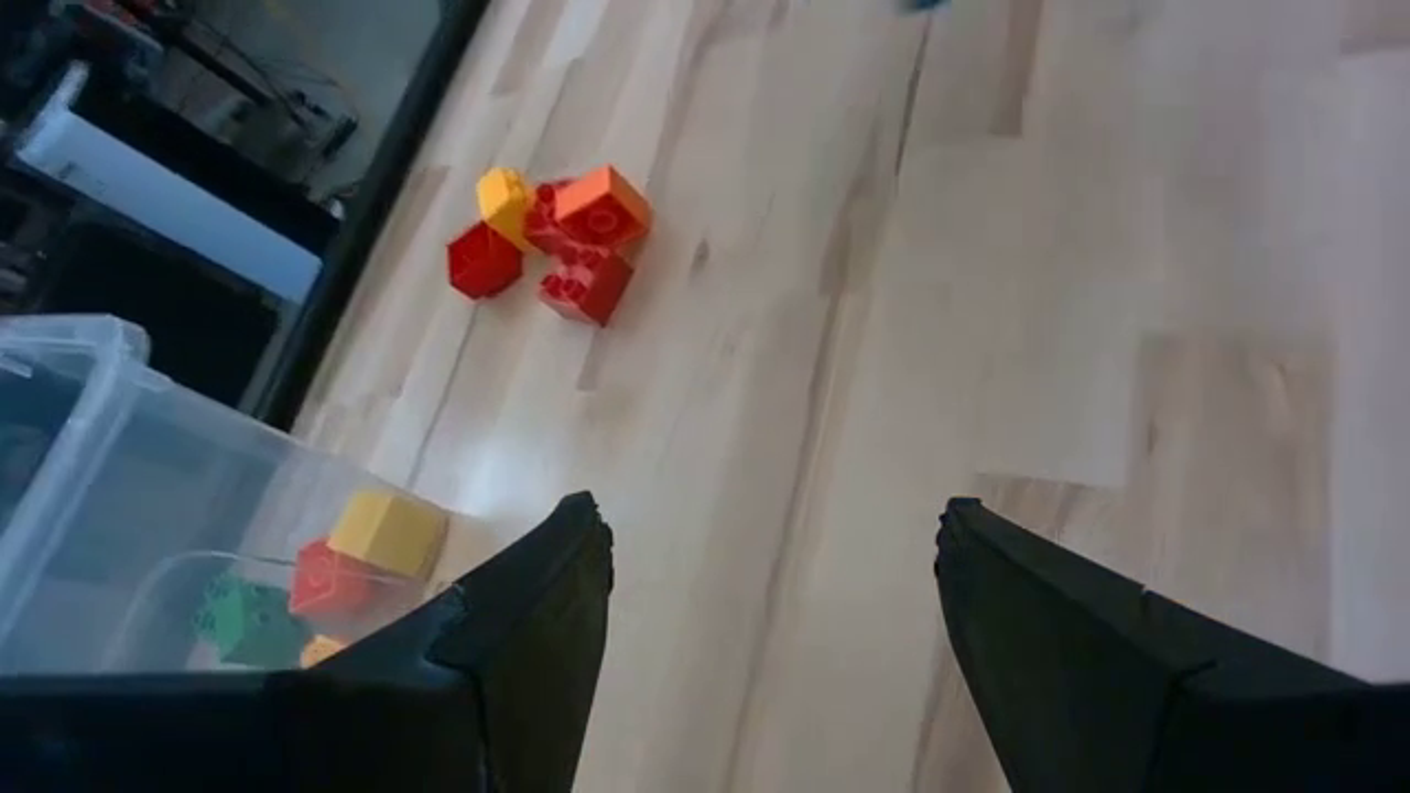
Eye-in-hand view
Question: If the photo were rotated 180 degrees, which side of the orange block near (604, 210) would the yellow block near (388, 531) be on, right or left? Format: JSON
Answer: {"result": "right"}

Question: Is a leftward move in the image the correct choice for getting from the yellow block near (388, 531) to the orange block near (604, 210)? Format: JSON
Answer: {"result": "no"}

Question: In top-left-origin pixel coordinates, would checking whether the y of the orange block near (604, 210) exceeds the y of the yellow block near (388, 531) return true? Format: JSON
Answer: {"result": "no"}

